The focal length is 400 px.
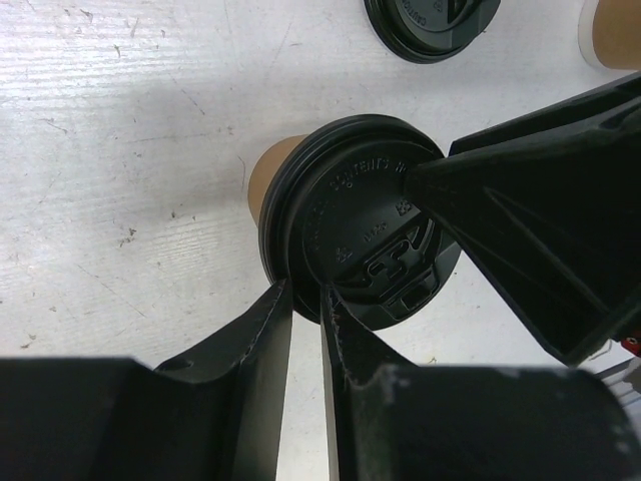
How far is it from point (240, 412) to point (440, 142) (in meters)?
0.253

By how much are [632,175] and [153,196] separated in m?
0.205

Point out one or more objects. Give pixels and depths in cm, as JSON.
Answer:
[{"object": "round black lid", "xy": [351, 225], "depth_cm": 14.9}]

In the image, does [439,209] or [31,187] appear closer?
[439,209]

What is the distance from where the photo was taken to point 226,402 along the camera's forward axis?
5.2cm

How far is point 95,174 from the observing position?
0.656 ft

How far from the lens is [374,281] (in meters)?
0.159

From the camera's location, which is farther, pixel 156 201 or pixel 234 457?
pixel 156 201

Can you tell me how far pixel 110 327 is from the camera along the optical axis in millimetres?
228

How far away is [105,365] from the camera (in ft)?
0.109

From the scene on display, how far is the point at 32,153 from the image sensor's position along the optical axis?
0.187 meters

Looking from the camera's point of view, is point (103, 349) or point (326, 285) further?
point (103, 349)

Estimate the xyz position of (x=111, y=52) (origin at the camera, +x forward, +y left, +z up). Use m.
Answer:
(0.185, 0.098, 0.092)

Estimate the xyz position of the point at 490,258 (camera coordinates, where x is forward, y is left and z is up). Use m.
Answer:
(0.127, -0.056, -0.004)

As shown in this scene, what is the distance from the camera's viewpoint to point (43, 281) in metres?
0.207

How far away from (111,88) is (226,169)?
6.8 centimetres

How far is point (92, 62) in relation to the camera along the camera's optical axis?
0.184 meters

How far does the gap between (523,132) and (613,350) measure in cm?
46.2
